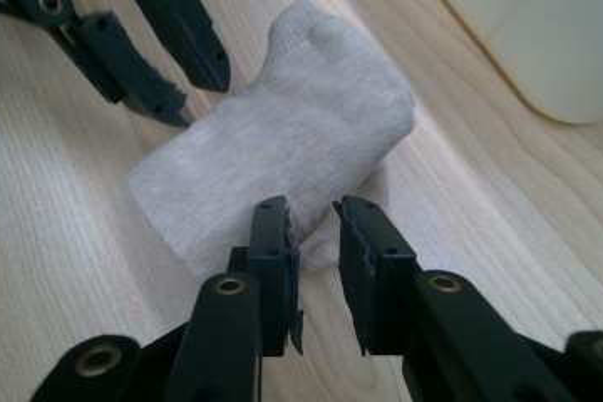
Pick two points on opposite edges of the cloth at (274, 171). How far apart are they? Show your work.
True span ~ 7.0 cm
Endpoints: (186, 263), (384, 58)
Span in pixels = sqrt((384 - 186)**2 + (263 - 58)**2) = 285 px
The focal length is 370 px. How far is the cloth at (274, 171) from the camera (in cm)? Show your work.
Distance = focal length * true span / span in pixels = 370 * 7.0 / 285 = 9.1 cm
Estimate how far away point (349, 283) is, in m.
0.085
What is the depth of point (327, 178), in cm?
9.0
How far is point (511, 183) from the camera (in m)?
0.153
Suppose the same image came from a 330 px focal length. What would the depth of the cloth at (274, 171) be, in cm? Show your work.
Distance = focal length * true span / span in pixels = 330 * 7.0 / 285 = 8.1 cm
